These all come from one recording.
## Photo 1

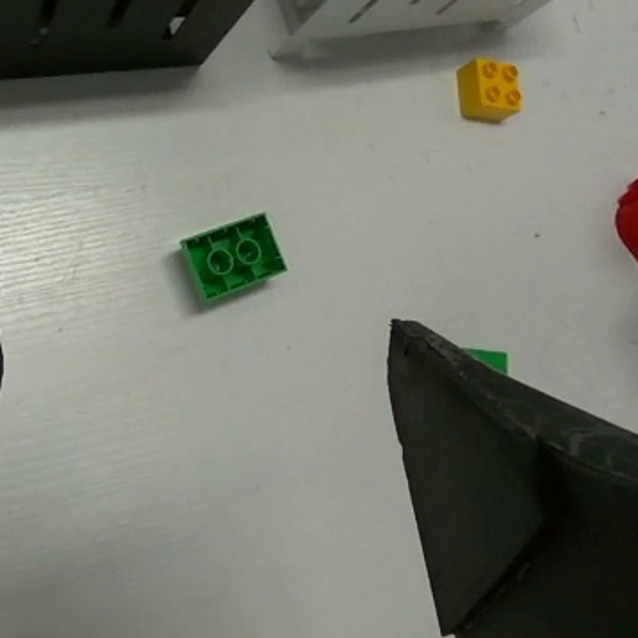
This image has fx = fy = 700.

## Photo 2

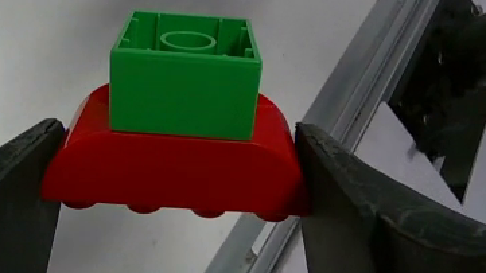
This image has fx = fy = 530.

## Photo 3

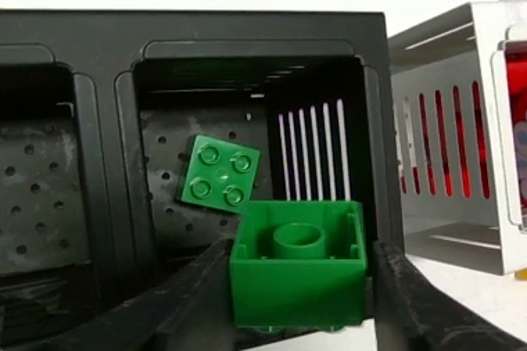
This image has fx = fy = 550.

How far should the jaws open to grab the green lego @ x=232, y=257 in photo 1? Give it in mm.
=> Somewhere near 33 mm.
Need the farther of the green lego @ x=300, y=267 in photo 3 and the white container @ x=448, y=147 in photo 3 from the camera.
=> It would be the white container.
